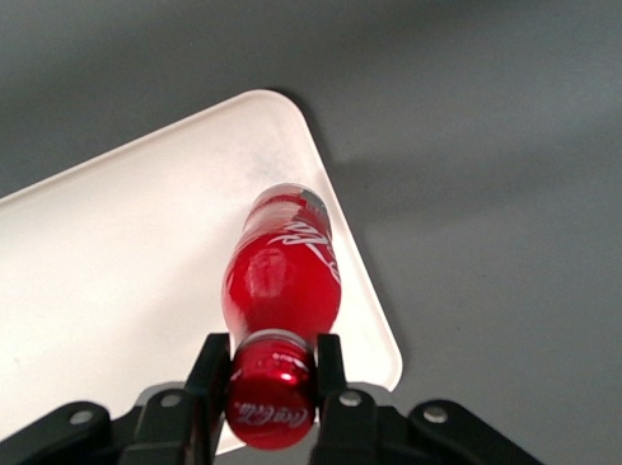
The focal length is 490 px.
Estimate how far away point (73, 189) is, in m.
0.380
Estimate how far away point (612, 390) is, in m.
0.395
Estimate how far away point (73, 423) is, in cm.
10.0
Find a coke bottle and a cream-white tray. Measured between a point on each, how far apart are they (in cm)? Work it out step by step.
Coke bottle: pixel (281, 278), depth ≈ 18.6 cm
Cream-white tray: pixel (71, 289), depth ≈ 39.5 cm
Offset across the image ≈ 18.2 cm
Depth offset = 39.5 - 18.6 = 20.9 cm
Straight-line distance = √(offset across the image² + depth offset²) = √(18.2² + 20.9²) = 27.7 cm
